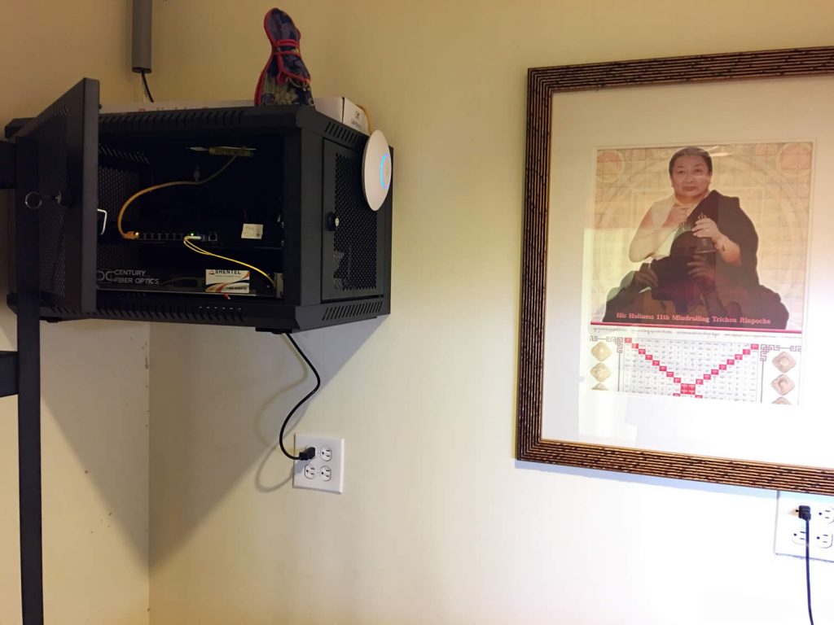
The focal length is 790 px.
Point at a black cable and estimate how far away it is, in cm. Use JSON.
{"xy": [291, 413], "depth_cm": 161.4}
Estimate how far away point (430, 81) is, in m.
1.517
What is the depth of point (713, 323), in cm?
138.6
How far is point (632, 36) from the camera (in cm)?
141.9
